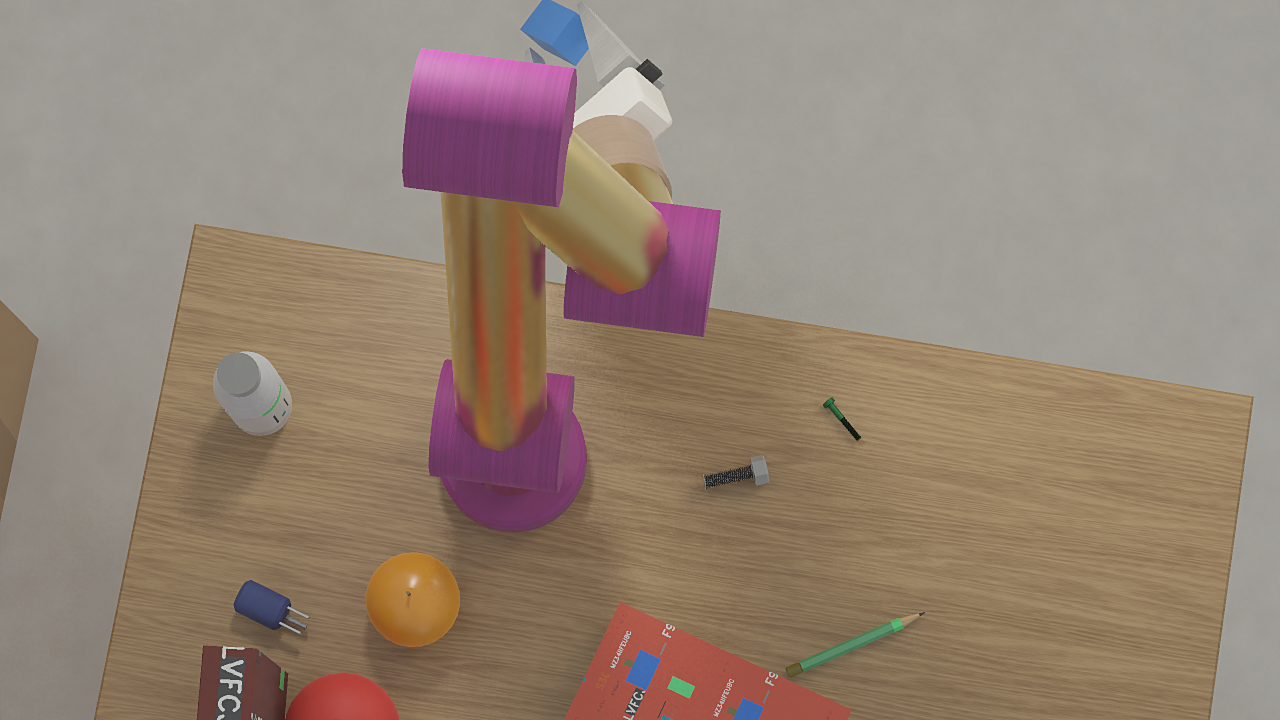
**At what distance from the camera does the charger at (266, 607) appear?**
2.32m

**distance from camera to the bottle at (252, 393)?**
2.27m

**what depth is the bolt at (745, 473) at**
2.35m

**Distance of the spot at (254, 371) from the lens?**
2.26m

